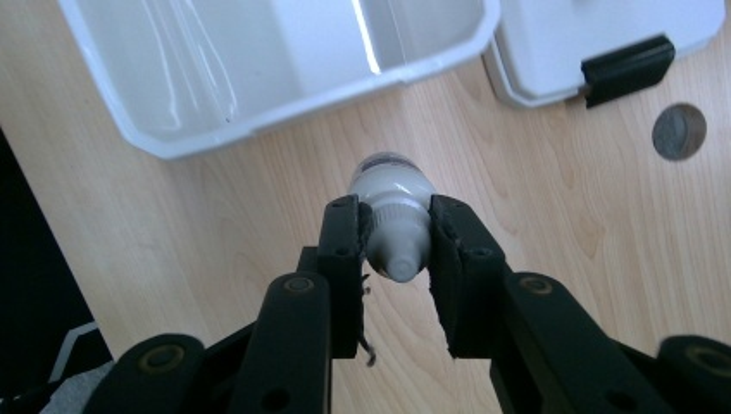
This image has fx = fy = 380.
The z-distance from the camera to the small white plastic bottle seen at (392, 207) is 106 mm.
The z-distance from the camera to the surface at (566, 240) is 324 mm.
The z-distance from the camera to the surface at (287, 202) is 297 mm.
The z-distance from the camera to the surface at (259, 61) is 279 mm.
